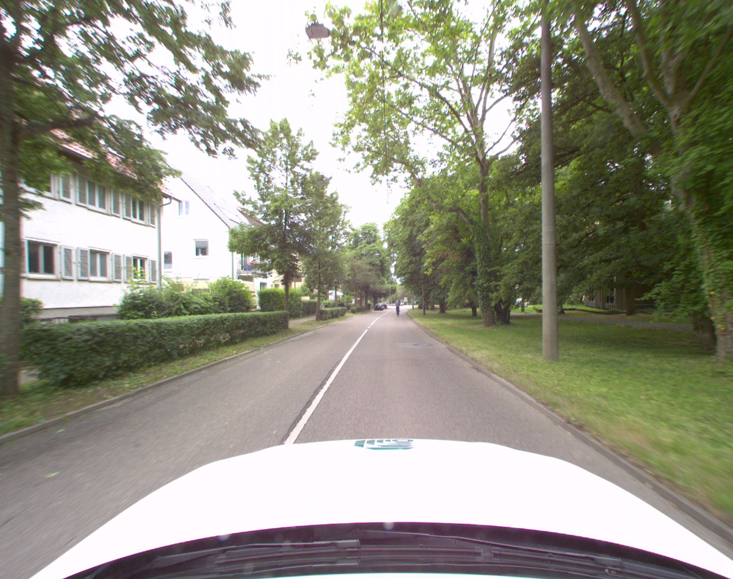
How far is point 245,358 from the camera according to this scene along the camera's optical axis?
427 inches

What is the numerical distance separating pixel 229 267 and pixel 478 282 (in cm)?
1774

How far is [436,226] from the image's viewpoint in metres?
20.9

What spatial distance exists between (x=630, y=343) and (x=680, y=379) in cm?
673

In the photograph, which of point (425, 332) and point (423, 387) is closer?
point (423, 387)

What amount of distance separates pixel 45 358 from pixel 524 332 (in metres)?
15.7

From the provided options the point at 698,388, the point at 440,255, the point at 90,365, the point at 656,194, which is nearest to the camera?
the point at 698,388

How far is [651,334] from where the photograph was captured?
45.8ft

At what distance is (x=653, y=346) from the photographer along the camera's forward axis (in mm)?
11021

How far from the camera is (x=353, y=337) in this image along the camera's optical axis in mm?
16494

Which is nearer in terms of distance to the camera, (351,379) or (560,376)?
(560,376)

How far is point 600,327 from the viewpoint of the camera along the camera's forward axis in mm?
16942

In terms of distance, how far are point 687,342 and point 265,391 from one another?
1334cm

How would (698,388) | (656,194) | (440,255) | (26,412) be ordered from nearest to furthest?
(26,412), (698,388), (656,194), (440,255)

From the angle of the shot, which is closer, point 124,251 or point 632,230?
point 632,230

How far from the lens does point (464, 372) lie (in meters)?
7.74

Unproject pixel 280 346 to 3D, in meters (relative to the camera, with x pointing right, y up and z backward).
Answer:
(-3.16, -2.11, -13.54)

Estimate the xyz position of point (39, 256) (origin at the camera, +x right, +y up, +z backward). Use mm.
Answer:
(-11075, 1091, -12783)

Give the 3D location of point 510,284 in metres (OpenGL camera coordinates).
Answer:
(5.34, 0.16, -13.18)

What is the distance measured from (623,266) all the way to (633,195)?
2.57m

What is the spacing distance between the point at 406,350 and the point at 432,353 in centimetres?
97

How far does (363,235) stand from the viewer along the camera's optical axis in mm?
74207

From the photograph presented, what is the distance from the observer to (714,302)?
22.9ft
